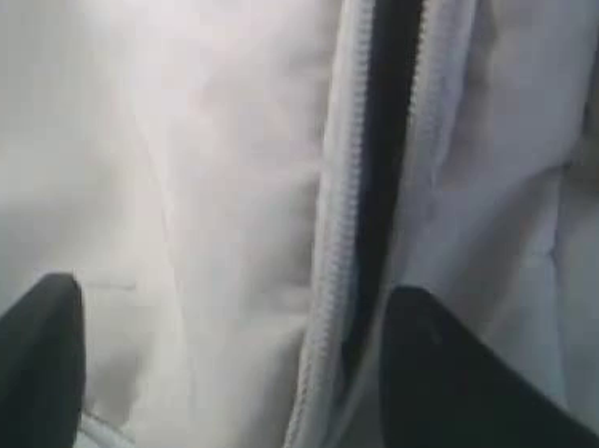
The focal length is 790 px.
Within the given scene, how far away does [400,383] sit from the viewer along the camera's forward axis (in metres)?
0.11

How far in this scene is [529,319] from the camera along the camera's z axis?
0.14m

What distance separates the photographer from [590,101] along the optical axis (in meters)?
0.13

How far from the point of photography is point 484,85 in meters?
0.12

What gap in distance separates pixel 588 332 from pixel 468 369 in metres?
0.06

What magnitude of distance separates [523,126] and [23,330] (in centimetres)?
8.1

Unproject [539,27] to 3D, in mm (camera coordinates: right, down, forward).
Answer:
(36, -30, 120)

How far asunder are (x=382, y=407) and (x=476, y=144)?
4.3 centimetres

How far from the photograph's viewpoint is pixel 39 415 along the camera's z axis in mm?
97

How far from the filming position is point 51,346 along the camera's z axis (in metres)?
0.10

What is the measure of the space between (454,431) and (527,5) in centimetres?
6.2

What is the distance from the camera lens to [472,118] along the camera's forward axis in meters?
0.12

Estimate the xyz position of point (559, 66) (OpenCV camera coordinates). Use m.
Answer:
(0.040, -0.025, 0.125)

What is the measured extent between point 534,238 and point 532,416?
0.06 meters

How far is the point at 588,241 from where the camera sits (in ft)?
0.47

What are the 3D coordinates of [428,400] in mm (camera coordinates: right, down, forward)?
(16, 21, 101)

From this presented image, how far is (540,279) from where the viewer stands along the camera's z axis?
143 mm
